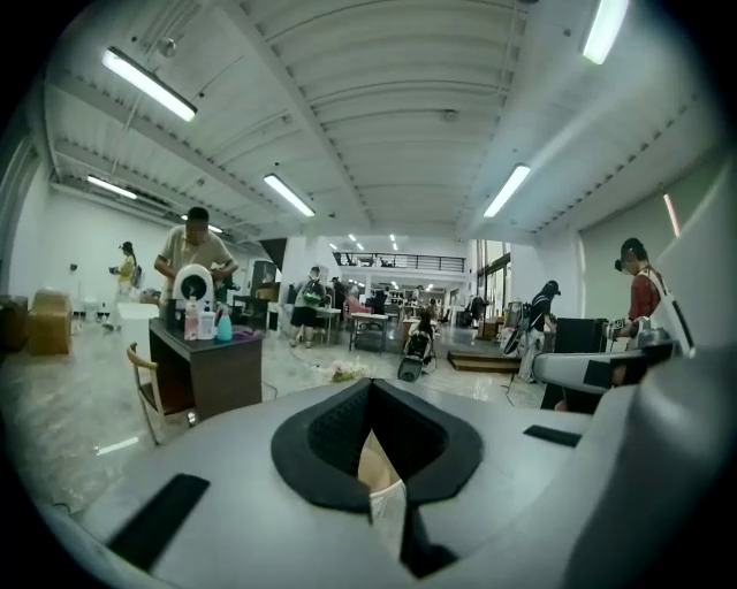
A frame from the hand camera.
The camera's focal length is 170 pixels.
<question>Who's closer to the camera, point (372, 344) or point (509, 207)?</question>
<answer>point (509, 207)</answer>
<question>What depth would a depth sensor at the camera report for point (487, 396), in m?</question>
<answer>1.78</answer>
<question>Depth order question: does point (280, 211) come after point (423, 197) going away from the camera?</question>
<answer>yes</answer>
